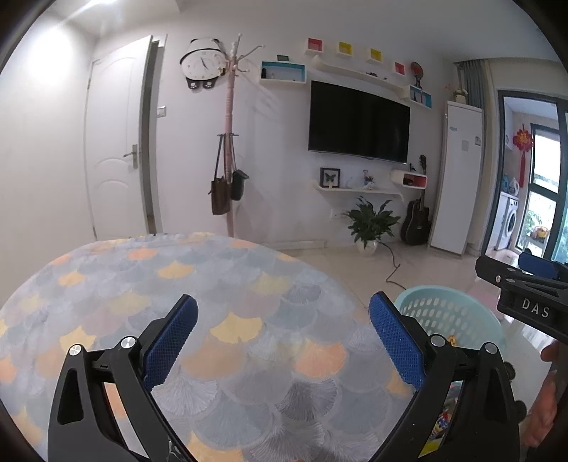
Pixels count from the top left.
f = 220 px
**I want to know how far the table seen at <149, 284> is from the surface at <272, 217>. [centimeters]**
164.4 centimeters

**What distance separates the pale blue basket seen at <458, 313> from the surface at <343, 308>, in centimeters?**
33.8 centimeters

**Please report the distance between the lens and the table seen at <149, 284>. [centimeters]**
26.2 centimeters

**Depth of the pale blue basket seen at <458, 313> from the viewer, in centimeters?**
35.1 centimeters

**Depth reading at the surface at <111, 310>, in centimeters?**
19.8 centimeters

